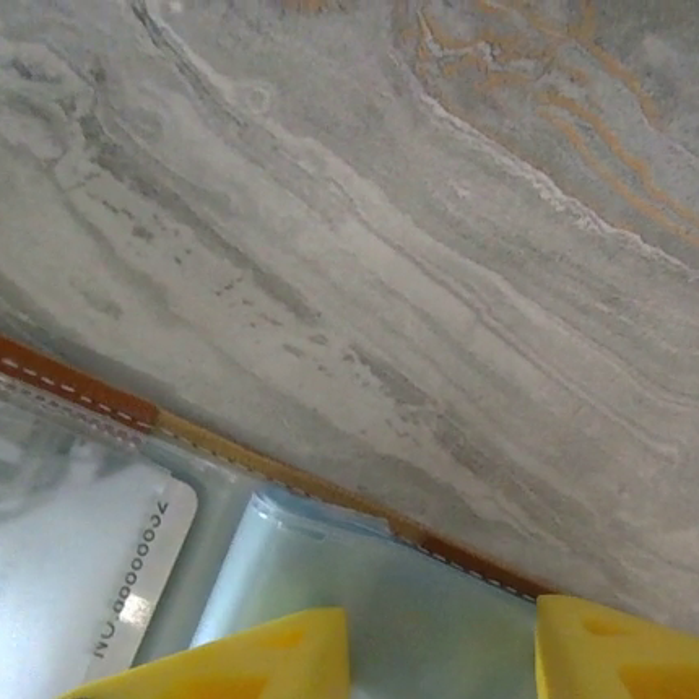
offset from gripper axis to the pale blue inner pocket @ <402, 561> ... 0.6 cm left, 1.1 cm up.
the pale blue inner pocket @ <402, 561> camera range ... 9.1 cm.
